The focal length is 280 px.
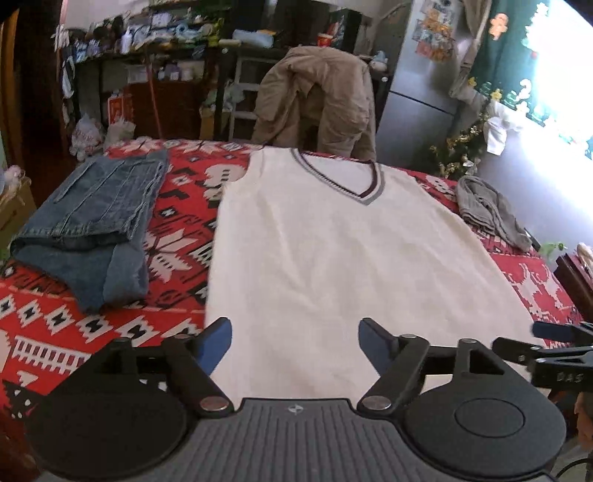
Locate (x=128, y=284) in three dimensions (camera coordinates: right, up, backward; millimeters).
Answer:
(-138, -21, -196)

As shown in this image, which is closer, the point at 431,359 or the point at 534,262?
the point at 431,359

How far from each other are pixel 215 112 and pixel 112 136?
0.768 meters

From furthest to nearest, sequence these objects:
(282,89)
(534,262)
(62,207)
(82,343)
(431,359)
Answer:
(282,89) → (534,262) → (62,207) → (82,343) → (431,359)

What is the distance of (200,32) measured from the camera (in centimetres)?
121.3

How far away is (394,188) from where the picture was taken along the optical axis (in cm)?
50.2

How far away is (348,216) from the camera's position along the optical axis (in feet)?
1.270

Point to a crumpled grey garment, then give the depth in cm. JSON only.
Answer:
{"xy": [489, 211], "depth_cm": 49.1}

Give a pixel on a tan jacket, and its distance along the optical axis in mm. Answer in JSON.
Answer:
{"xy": [319, 100], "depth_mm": 1024}

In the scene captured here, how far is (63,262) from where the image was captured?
210mm

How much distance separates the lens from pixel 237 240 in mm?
290

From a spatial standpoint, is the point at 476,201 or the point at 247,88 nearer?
the point at 476,201

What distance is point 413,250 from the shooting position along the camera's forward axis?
35.5cm

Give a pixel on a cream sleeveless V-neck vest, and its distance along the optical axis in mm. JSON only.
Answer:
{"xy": [326, 252], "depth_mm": 315}

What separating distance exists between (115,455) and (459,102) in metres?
1.994

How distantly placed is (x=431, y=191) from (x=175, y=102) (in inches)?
62.99

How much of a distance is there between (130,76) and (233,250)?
1839 millimetres

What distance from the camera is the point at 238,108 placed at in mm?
1669

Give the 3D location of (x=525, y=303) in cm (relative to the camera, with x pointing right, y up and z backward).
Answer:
(36.7, -7.1, -32.6)

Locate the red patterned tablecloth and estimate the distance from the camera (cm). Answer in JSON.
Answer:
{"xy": [178, 207], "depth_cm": 33.6}

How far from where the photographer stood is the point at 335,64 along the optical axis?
88.8 cm
